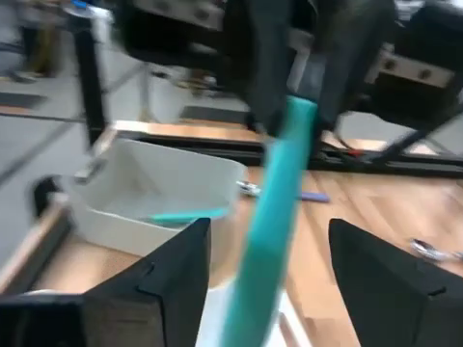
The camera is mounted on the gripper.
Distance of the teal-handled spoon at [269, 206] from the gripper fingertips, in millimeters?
8 millimeters
